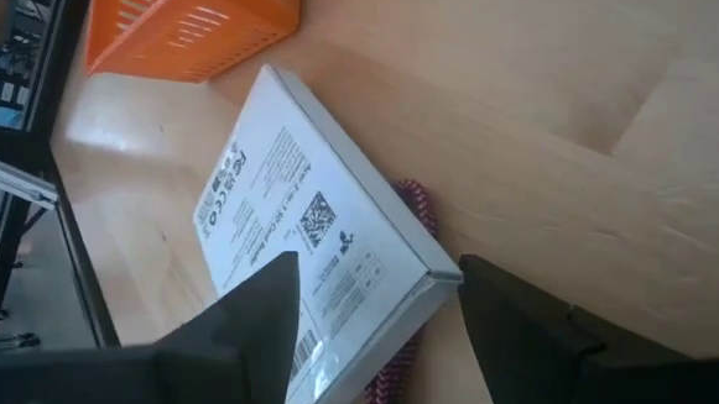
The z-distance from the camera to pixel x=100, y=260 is 31.1 cm.
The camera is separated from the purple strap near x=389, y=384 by 11.8 cm.
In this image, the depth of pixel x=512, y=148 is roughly 10.6 cm.
